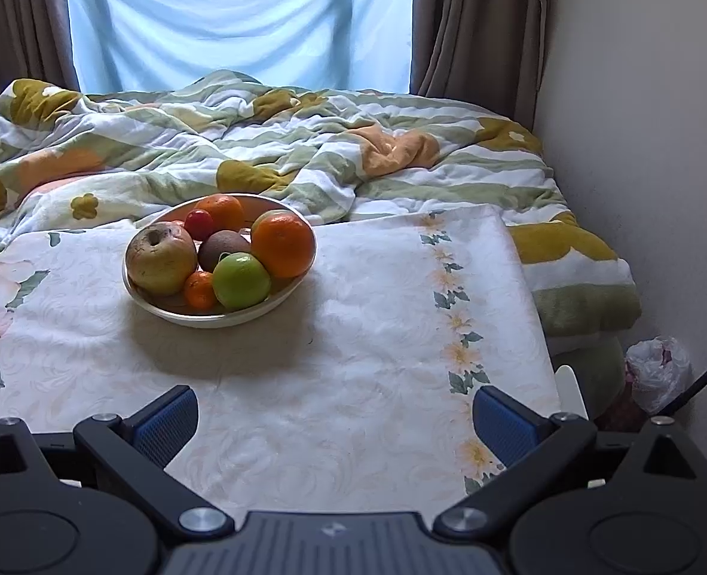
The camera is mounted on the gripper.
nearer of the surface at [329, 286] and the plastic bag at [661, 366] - the surface at [329, 286]
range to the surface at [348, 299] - 44 cm
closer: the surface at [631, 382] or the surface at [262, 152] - the surface at [631, 382]
